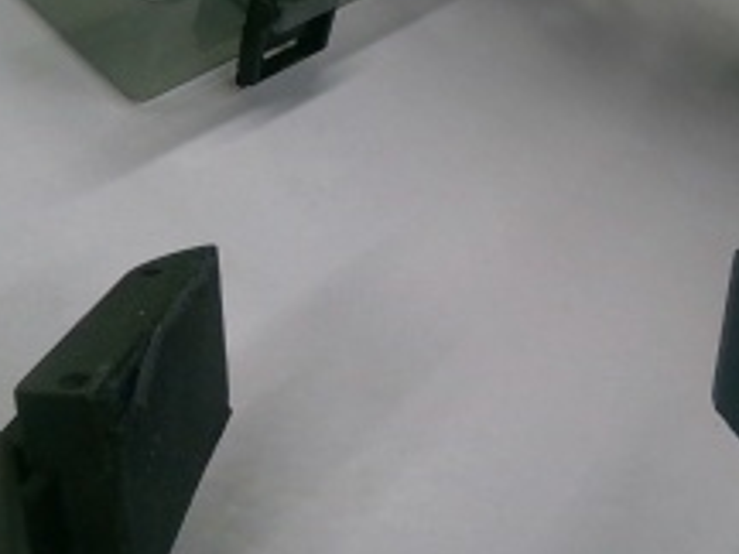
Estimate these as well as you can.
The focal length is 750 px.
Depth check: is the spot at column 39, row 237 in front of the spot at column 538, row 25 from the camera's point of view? yes
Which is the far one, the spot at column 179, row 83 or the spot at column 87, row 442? the spot at column 179, row 83
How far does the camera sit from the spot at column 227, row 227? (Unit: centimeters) 16.1cm
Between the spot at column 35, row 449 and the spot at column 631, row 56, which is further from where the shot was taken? the spot at column 631, row 56
